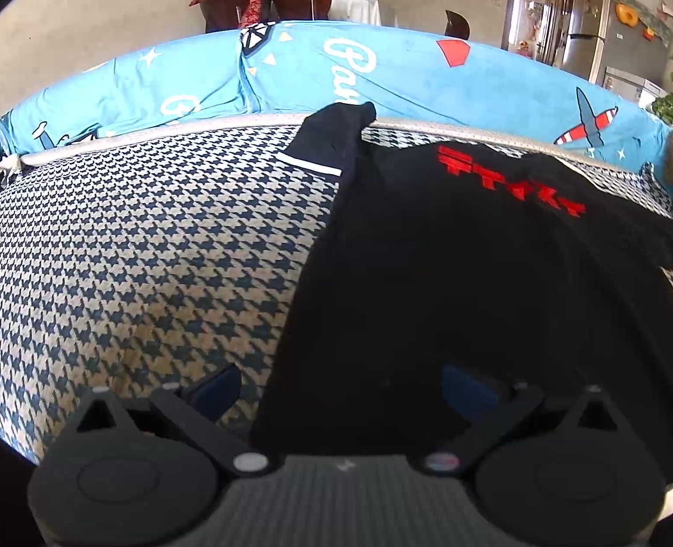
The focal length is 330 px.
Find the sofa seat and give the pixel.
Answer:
(143, 260)

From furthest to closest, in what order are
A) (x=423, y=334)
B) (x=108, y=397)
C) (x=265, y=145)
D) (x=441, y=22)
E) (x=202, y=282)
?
1. (x=441, y=22)
2. (x=265, y=145)
3. (x=202, y=282)
4. (x=423, y=334)
5. (x=108, y=397)

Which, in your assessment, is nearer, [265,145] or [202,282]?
[202,282]

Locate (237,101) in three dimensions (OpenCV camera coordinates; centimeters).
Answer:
(-16.4, -28.5, 46.4)

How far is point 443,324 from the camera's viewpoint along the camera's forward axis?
19.6 cm

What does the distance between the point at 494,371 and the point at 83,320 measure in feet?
0.991

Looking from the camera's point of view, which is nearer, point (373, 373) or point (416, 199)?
point (373, 373)

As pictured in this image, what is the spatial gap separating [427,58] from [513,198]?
0.296m

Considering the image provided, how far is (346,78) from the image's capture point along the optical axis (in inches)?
17.68

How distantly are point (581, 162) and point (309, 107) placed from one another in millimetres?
503

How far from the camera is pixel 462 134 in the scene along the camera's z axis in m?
0.455

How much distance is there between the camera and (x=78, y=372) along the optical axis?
166 mm

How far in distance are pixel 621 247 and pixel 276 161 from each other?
1.391ft

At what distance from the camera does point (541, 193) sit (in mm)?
314

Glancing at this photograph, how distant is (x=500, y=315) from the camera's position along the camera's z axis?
0.661 ft

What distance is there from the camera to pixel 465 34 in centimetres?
189.4

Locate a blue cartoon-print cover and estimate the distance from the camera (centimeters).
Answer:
[296,73], 44.4 centimeters

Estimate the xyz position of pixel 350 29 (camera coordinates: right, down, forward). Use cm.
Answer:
(1.9, -39.4, 41.4)

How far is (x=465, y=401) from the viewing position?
10.5cm
